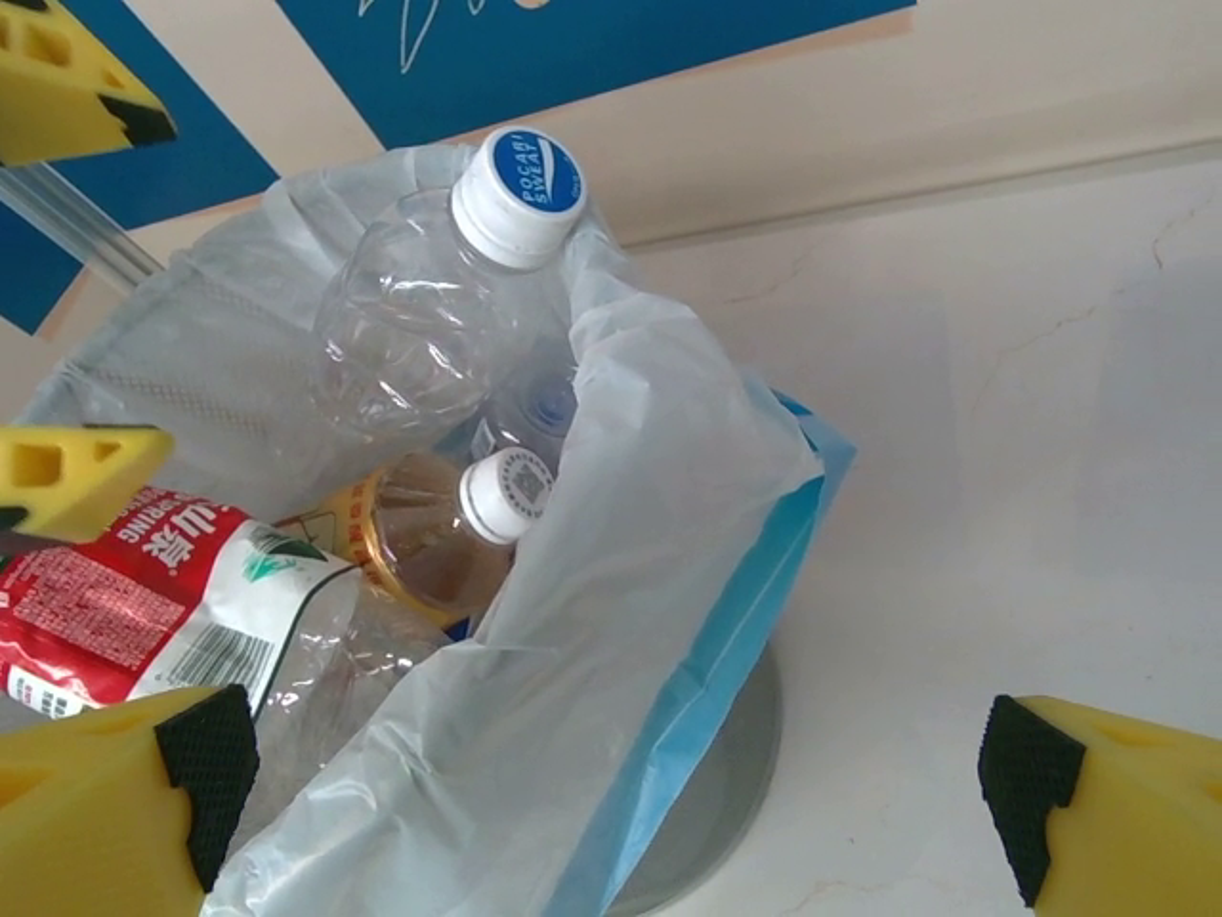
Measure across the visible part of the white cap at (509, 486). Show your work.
Actual span ~ 3.3 cm
Edge pixels: (469, 527), (537, 459)
Span in pixels = sqrt((537 - 469)**2 + (527 - 459)**2) = 96 px
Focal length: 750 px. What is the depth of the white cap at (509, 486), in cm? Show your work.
Distance from the camera = focal length * actual span / span in pixels = 750 * 3.3 / 96 = 25.8 cm
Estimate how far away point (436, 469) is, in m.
0.285
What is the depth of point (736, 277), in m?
0.568
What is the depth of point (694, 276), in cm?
58.9
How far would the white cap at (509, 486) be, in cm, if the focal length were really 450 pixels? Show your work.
Distance from the camera = focal length * actual span / span in pixels = 450 * 3.3 / 96 = 15.5 cm
